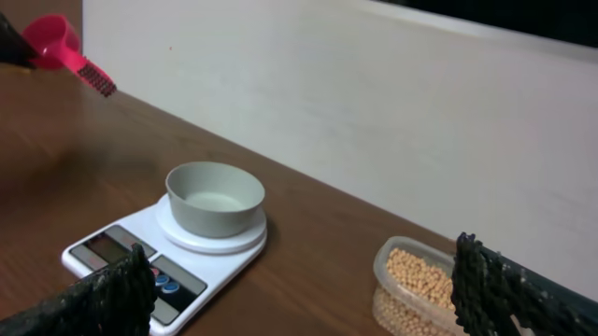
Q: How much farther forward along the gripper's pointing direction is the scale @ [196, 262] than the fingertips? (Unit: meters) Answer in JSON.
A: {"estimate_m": 0.187}
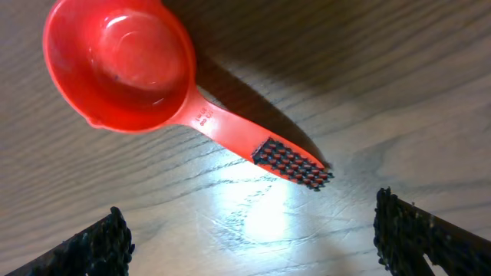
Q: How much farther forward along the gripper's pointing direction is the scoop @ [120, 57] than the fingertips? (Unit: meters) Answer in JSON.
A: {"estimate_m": 0.067}
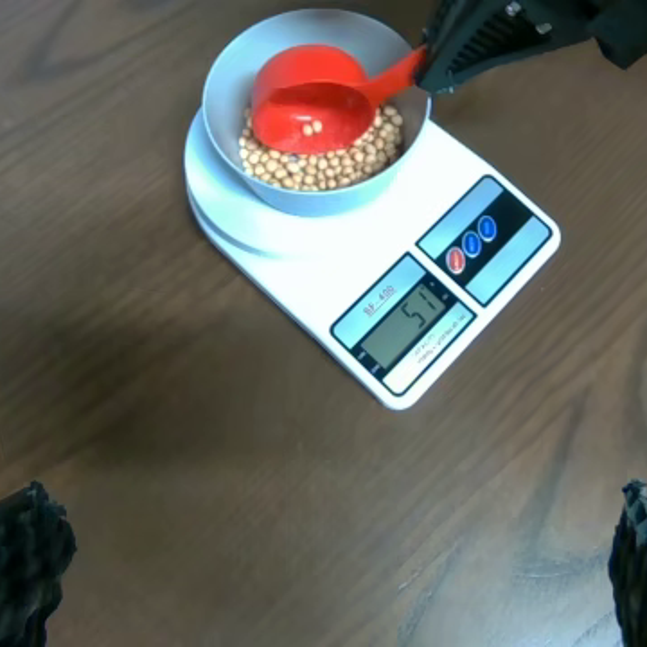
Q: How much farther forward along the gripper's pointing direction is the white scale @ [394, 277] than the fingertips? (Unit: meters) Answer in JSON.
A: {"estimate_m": 0.245}
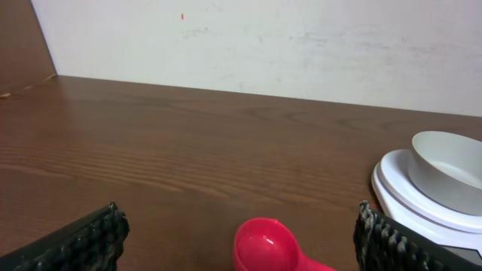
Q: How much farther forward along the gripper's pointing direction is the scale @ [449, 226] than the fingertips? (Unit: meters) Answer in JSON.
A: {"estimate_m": 0.129}
